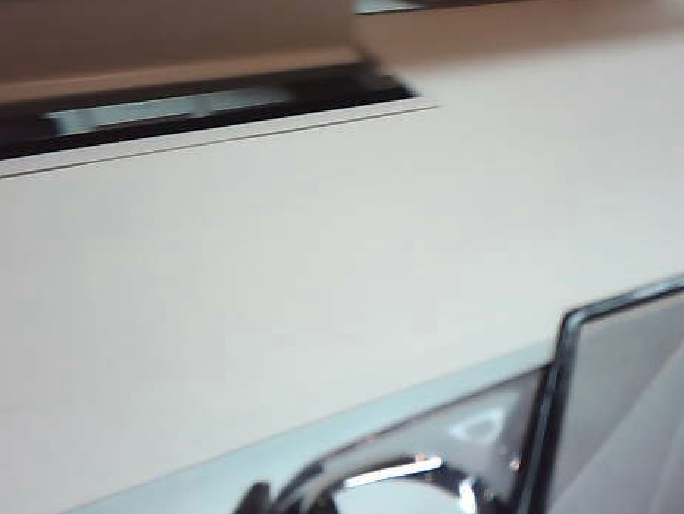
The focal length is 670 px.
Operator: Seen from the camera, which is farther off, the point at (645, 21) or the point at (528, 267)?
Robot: the point at (645, 21)
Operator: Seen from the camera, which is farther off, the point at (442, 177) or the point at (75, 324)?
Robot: the point at (442, 177)
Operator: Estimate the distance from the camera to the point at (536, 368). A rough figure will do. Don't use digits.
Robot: two hundred fifty-eight millimetres
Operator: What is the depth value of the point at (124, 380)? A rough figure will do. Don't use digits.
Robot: two hundred forty-seven millimetres
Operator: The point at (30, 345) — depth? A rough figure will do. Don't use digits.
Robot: two hundred fifty-five millimetres
